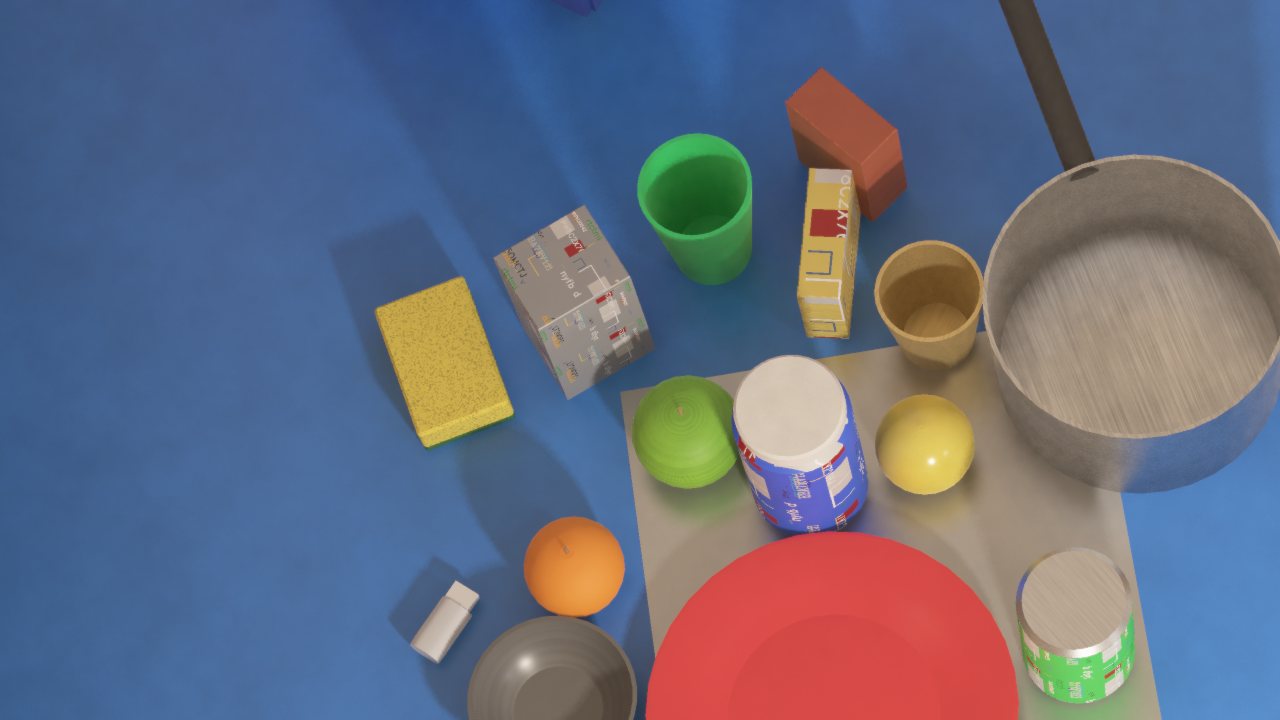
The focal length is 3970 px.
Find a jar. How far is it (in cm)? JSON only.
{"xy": [800, 445], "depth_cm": 254.1}
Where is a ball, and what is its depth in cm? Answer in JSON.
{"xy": [924, 444], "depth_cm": 262.5}
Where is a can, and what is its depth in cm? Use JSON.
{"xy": [1076, 624], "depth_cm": 251.9}
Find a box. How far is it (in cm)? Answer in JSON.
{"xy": [575, 301], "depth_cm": 262.4}
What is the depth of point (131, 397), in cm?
278.5
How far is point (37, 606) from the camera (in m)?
2.737
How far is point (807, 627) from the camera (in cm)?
265.3
